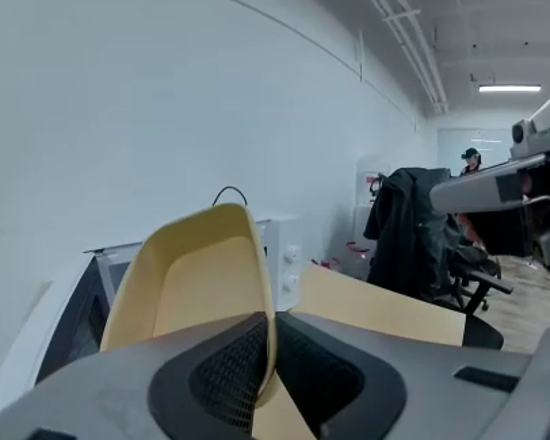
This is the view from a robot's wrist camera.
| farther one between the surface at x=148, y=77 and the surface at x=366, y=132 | The surface at x=366, y=132. |
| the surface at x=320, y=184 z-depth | 5 feet. |
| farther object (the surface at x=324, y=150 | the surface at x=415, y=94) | The surface at x=415, y=94. |
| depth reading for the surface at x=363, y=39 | 6 feet. |
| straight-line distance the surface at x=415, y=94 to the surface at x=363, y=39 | 8 feet. |
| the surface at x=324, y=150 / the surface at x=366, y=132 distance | 3 feet. |
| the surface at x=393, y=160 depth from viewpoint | 8 feet. |
